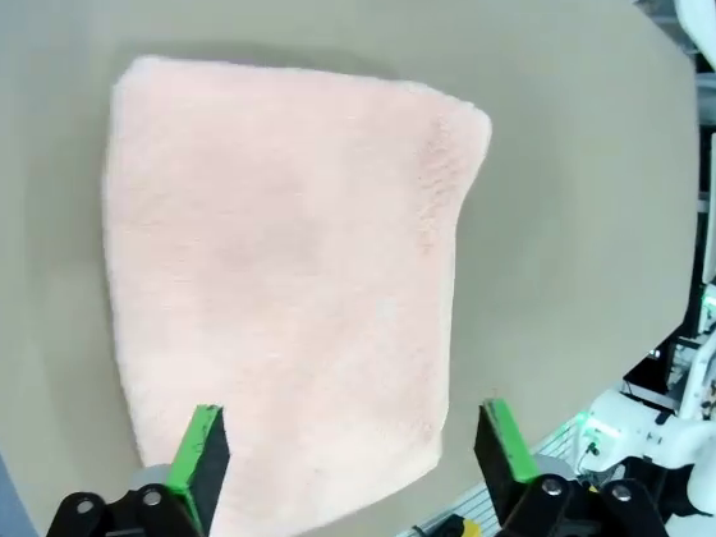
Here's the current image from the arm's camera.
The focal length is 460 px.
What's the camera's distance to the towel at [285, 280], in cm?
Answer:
About 26.7 centimeters
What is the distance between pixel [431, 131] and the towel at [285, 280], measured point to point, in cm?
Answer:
About 14.6 centimeters
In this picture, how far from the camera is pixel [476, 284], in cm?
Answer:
About 38.1 centimeters
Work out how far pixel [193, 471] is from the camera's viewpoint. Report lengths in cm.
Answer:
About 11.5 centimeters
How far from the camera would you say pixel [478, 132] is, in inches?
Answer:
About 13.3 inches
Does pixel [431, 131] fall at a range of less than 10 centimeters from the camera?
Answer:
No
